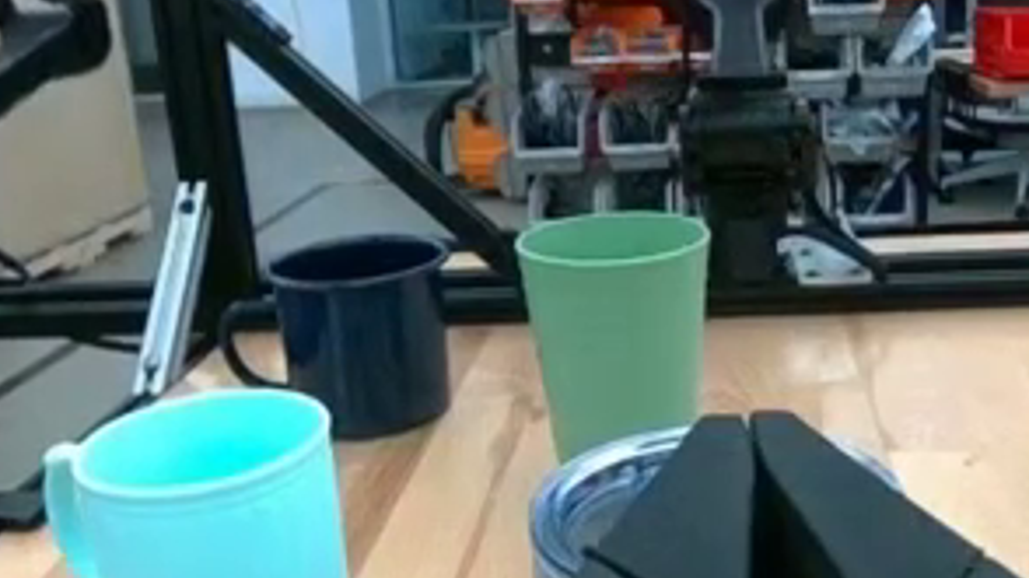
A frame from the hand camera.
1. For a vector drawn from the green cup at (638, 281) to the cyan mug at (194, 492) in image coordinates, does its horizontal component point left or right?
left
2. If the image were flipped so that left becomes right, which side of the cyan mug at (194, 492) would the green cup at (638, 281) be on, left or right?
left
